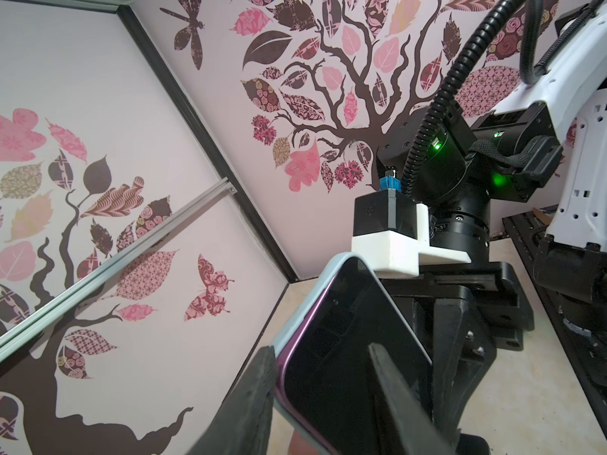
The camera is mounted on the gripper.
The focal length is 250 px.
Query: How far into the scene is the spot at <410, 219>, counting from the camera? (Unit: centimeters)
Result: 14.7 cm
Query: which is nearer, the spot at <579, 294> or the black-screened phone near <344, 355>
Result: The black-screened phone near <344, 355>
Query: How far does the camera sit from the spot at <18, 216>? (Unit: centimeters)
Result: 50.1 cm
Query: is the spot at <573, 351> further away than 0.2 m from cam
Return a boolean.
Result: True
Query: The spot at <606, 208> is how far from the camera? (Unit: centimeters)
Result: 29.2 cm
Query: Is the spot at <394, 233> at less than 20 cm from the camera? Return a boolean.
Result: True
